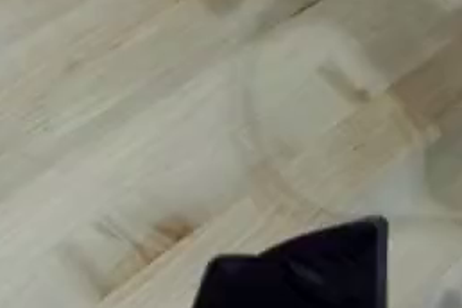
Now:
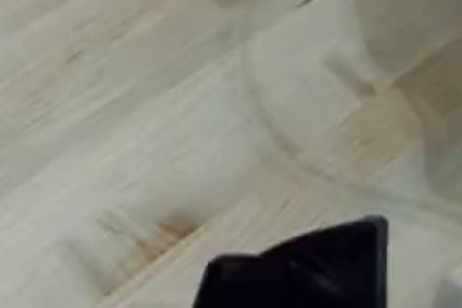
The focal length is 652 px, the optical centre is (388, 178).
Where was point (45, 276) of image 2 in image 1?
[44, 278]
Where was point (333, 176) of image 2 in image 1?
[328, 179]
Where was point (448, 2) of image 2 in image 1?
[440, 10]
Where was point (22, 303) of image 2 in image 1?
[21, 304]
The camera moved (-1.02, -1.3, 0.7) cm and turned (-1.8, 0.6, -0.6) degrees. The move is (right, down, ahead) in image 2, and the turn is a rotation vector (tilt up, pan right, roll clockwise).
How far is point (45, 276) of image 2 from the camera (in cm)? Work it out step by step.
In image 1: (44, 278)
Lens distortion: small
Corrected for the turn = (44, 278) rotated by (1.8, -0.6, 0.6) degrees = (36, 254)
Shift in y = 254 - 276 = -22 px
Pixels from centre = 254 - 178 = 76 px
Depth = (focal length * move down - pixels from centre * move ahead) / shift = (652 * (-1.3) - 76 * 0.7) / (-22) = (-847.6 - 53.2) / (-22) = -900.8 / (-22) = 40.9 cm
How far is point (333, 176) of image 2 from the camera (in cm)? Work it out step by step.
In image 1: (328, 179)
Lens distortion: small
Corrected for the turn = (328, 179) rotated by (1.8, -0.6, 0.6) degrees = (321, 158)
Shift in y = 158 - 176 = -18 px
Pixels from centre = 158 - 178 = -20 px
Depth = (focal length * move down - pixels from centre * move ahead) / shift = (652 * (-1.3) - (-20) * 0.7) / (-18) = (-847.6 - (-14)) / (-18) = -833.6 / (-18) = 46.3 cm
